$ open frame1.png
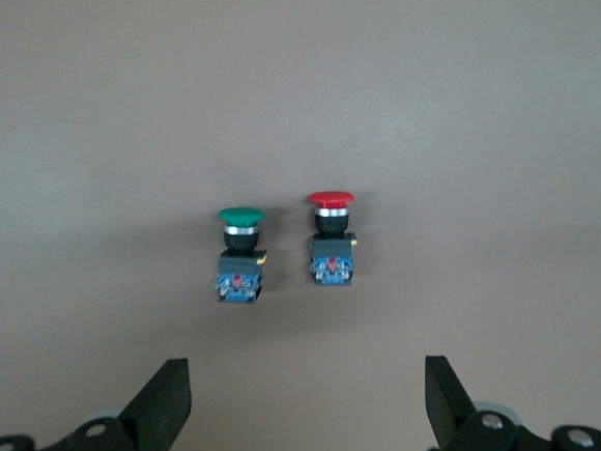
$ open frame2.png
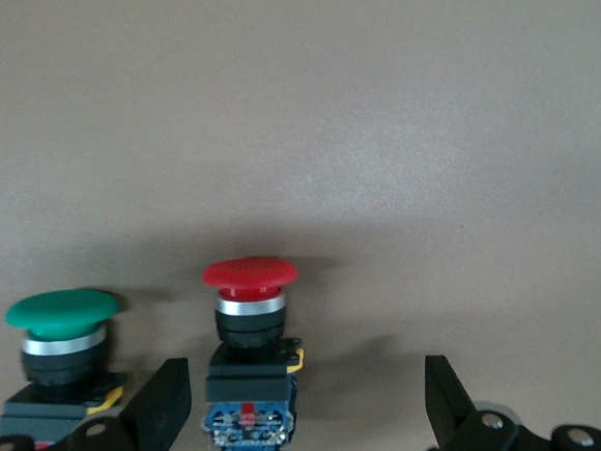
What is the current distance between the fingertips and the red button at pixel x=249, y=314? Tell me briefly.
My estimate: 31mm.
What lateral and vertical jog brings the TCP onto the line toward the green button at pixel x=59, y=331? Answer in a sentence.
Slide 101mm left and 14mm up.
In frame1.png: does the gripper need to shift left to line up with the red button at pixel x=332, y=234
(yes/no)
no
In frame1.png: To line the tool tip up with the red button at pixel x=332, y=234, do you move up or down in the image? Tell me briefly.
Needs to go up.
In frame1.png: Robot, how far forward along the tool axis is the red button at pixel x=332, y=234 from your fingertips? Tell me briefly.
Looks like 187mm.
